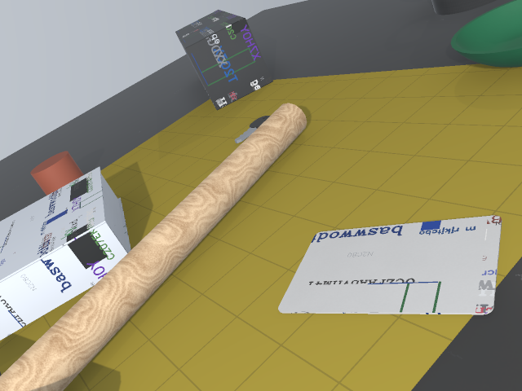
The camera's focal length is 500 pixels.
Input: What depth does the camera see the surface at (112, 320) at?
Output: It's 9.6 in away.
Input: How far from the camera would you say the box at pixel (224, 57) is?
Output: 20.3 in, roughly.
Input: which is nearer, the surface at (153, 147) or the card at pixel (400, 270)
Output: I'd say the card at pixel (400, 270).
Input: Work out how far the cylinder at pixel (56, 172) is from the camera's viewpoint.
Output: Depth: 19.3 in.
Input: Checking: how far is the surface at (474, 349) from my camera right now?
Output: Maybe 6.3 in.
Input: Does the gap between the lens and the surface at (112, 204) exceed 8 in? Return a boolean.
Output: true
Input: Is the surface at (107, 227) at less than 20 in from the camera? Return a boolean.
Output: true
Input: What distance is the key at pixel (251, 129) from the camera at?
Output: The key at pixel (251, 129) sits about 16.7 in away.
